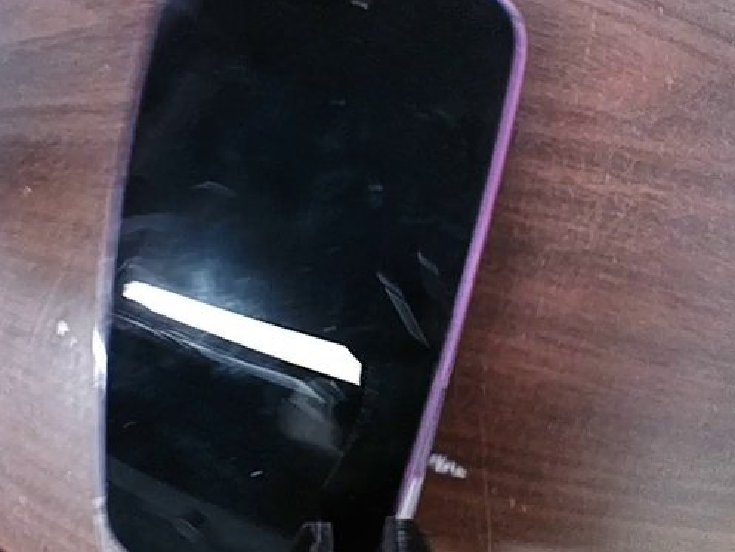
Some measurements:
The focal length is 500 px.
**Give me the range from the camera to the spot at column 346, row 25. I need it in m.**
0.10

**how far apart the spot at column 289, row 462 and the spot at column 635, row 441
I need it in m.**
0.08

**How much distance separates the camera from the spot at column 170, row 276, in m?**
0.11

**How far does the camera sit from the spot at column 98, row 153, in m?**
0.11

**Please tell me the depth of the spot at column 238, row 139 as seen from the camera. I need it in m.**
0.10

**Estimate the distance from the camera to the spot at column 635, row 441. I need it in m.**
0.10

